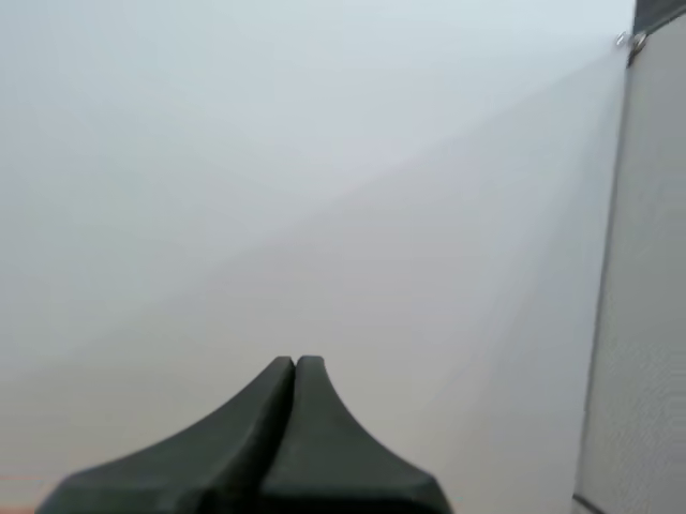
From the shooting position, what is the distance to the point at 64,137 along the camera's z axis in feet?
1.407

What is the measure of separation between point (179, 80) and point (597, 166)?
0.511 metres

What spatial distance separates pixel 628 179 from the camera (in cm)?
50.9

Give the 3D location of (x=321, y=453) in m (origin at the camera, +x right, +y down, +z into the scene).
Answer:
(-0.004, 0.029, 0.062)

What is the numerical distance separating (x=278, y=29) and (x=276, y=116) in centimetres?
9.6

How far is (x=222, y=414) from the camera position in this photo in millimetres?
77

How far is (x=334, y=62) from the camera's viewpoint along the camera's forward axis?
1.531ft

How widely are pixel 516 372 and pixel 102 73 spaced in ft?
1.913

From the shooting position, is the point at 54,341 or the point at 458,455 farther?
the point at 458,455

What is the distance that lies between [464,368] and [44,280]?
48.1 centimetres

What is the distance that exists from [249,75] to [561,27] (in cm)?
38.6

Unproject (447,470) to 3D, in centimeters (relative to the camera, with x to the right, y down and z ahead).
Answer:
(12.5, 25.8, 50.8)

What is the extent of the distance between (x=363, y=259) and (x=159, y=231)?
0.746 feet

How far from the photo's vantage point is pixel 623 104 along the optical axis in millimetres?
527

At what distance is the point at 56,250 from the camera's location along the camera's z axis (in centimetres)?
43.3

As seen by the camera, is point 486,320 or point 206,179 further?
point 486,320

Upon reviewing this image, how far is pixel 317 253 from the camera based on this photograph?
0.474 meters

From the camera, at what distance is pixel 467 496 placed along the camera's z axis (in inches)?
20.21

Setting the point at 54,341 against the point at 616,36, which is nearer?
the point at 54,341

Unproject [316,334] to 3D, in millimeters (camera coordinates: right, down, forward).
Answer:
(-33, 84, 477)

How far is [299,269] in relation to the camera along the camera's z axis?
472mm
